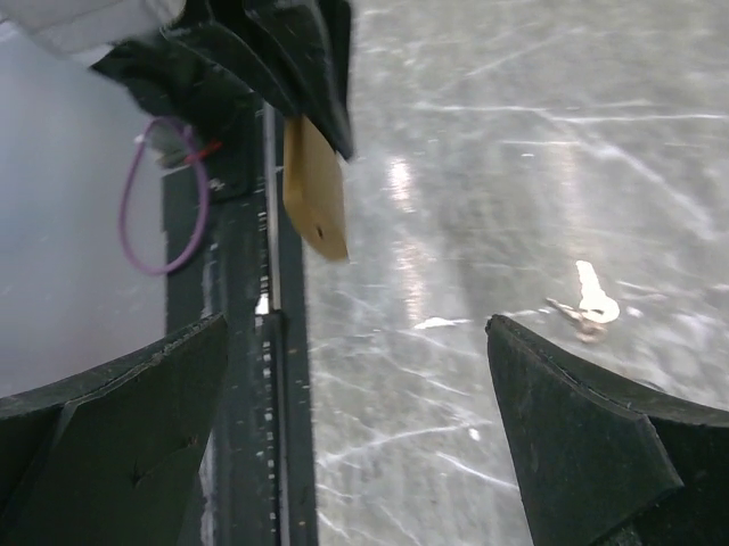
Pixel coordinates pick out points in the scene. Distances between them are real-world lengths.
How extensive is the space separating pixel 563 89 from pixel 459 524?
34.4 cm

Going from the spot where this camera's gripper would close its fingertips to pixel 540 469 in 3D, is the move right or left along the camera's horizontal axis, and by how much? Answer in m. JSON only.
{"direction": "right", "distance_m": 0.044}

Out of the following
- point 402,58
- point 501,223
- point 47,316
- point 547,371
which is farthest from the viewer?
point 47,316

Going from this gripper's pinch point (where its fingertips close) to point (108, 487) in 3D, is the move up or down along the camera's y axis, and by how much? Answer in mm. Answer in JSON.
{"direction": "down", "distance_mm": 23}

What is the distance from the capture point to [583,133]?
1.130ft

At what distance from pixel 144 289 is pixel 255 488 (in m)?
0.235

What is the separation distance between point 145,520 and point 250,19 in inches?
6.42

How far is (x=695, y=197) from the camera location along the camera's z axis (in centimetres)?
30.9

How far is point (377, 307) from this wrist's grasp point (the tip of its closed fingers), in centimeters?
22.8

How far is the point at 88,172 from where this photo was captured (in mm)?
539

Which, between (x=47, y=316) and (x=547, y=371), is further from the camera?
(x=47, y=316)

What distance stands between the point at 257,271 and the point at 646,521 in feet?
1.285

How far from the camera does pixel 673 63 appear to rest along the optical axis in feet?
1.086

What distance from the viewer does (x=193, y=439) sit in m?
0.121

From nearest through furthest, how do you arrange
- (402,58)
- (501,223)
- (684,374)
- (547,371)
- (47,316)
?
(547,371), (684,374), (501,223), (402,58), (47,316)

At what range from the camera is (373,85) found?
16.62 inches

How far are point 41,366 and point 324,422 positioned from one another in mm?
360

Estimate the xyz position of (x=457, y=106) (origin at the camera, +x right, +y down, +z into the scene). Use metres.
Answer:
(0.073, -0.143, 0.387)

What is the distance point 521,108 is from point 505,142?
3.2 centimetres

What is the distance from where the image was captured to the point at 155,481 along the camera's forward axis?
101mm

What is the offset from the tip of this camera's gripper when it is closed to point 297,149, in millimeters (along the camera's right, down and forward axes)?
(-26, -69, 37)

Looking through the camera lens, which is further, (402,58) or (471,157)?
(402,58)

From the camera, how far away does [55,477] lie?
0.070 meters

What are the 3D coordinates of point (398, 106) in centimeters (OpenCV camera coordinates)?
(2.3, -15.0, 40.8)

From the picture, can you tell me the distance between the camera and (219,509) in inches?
15.25

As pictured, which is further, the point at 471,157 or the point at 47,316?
the point at 47,316

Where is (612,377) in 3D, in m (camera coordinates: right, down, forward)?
(0.050, 0.022, 0.093)
